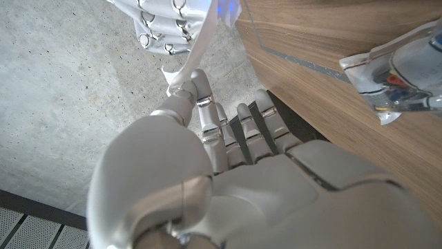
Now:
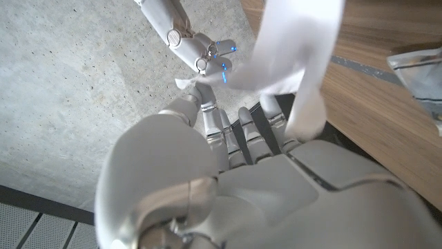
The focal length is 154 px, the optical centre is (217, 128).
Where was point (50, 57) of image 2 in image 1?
[47, 56]
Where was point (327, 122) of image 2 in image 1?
[307, 123]
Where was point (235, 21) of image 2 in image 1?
[226, 32]
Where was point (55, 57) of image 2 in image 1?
[52, 56]
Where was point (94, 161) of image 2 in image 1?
[85, 161]
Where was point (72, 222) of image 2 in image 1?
[58, 225]
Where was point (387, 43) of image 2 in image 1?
[340, 49]
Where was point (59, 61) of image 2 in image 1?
[56, 60]
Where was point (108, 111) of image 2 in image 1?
[101, 111]
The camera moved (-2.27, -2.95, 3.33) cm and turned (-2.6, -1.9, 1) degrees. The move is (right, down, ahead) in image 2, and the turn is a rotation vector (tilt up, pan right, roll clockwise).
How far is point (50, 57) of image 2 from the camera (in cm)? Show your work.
In image 1: (47, 56)
Lens distortion: small, but non-square pixels can throw off triangulation
Depth ≈ 60.4 cm
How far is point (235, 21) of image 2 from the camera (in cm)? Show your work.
In image 1: (226, 32)
Lens distortion: small, but non-square pixels can throw off triangulation
Depth ≈ 67.0 cm
